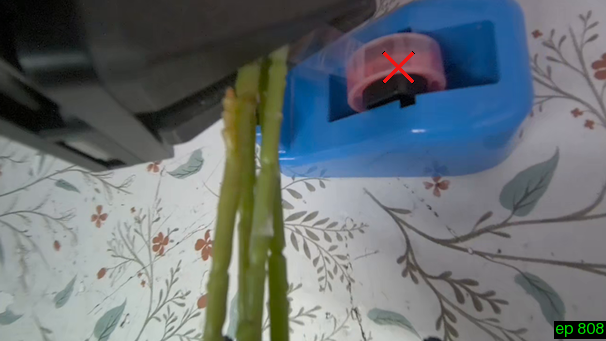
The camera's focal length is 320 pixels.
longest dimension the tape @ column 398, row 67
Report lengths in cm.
Around 3.4 cm, longest side.
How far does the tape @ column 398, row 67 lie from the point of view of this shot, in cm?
Depth: 10.6 cm.
